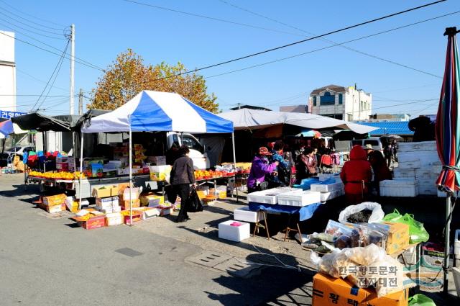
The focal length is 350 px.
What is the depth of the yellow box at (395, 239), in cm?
380.4
